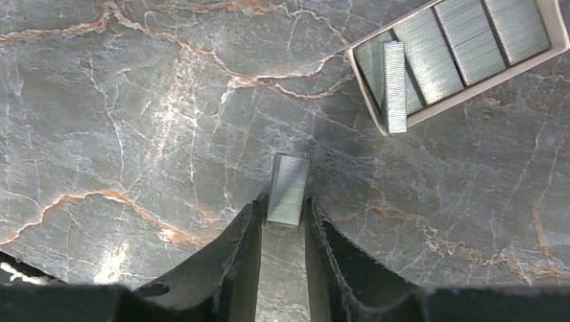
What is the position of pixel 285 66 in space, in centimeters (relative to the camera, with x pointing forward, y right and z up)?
(13.8, 0.0, 3.1)

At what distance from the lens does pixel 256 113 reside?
5.65 inches

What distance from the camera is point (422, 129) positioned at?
14.0 centimetres

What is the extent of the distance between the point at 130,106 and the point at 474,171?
4.82 inches

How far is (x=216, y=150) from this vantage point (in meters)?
0.149

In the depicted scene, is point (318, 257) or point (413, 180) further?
point (413, 180)

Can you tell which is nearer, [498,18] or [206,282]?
[206,282]

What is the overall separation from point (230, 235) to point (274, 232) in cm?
4.9

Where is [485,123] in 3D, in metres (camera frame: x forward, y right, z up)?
(0.137, 0.067, 0.013)

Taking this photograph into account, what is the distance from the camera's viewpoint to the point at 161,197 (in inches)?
6.17

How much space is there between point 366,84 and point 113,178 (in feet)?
0.323

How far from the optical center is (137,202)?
15.8cm

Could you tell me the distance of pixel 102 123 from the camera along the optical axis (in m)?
0.150

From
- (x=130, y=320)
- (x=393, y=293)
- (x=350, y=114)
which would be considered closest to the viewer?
(x=130, y=320)

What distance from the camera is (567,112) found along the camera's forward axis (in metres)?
0.134

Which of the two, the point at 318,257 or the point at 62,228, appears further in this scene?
the point at 62,228

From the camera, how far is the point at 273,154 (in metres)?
0.147

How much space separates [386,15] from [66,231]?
0.474 feet

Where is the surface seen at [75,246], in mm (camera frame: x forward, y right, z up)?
(167, -85, -35)

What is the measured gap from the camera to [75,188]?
0.521ft

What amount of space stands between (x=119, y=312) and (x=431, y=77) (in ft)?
0.385

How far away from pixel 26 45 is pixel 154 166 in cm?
6.0

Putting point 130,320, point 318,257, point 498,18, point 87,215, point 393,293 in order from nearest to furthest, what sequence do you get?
point 130,320 → point 393,293 → point 318,257 → point 498,18 → point 87,215
